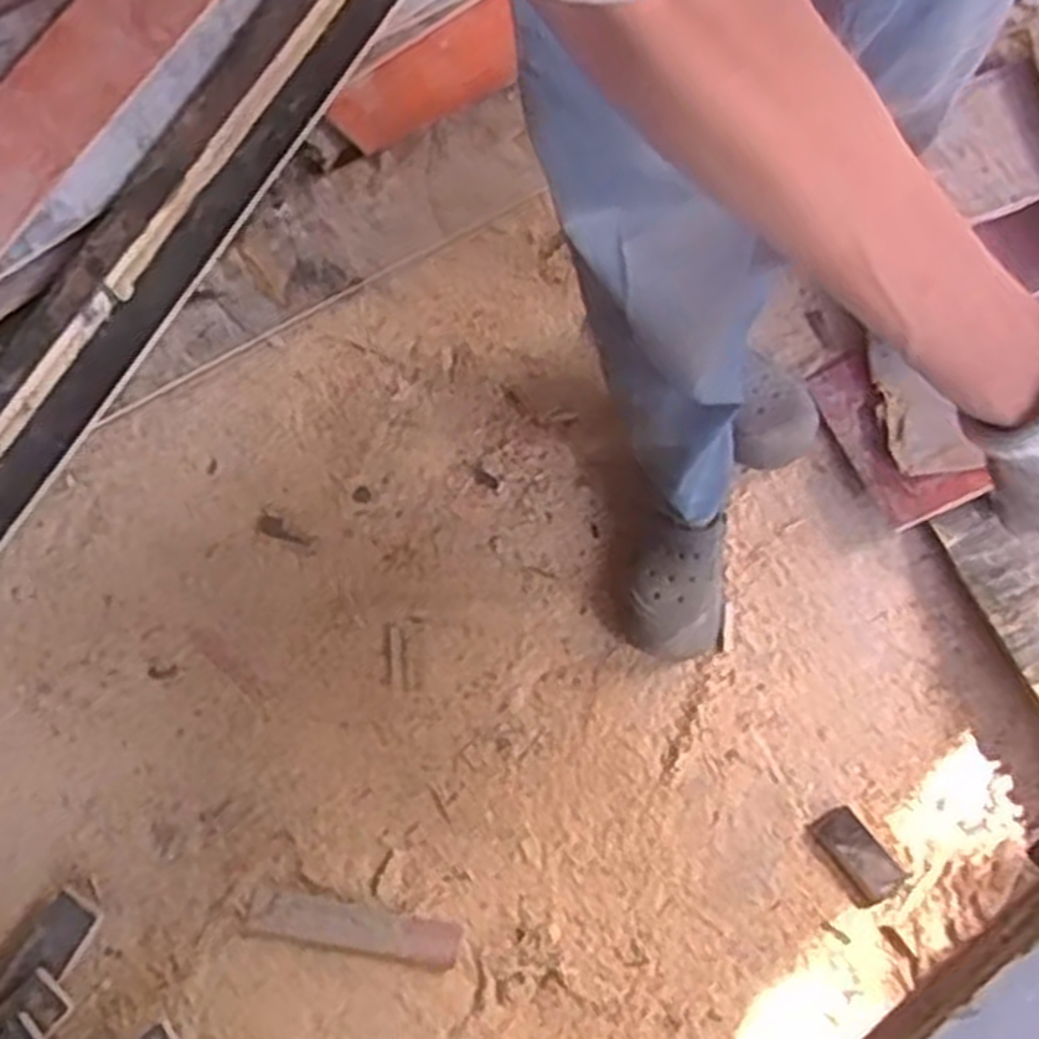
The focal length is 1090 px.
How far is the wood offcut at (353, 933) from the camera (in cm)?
128.5
